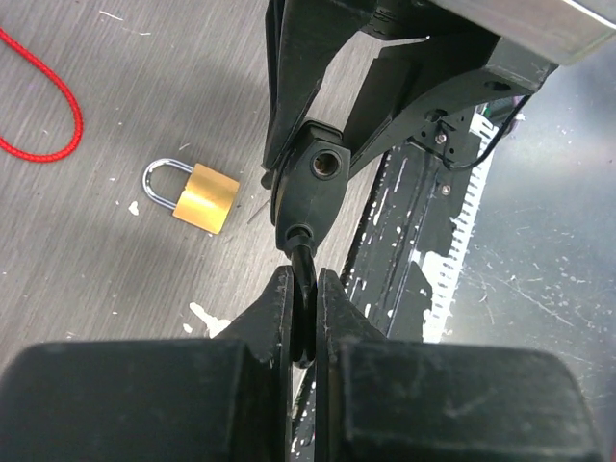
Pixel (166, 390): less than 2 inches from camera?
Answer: yes
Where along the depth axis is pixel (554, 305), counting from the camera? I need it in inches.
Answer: 18.5 inches
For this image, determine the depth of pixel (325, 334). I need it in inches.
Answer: 3.2 inches
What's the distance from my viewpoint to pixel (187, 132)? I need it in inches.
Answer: 12.4 inches
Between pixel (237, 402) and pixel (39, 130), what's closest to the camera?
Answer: pixel (237, 402)
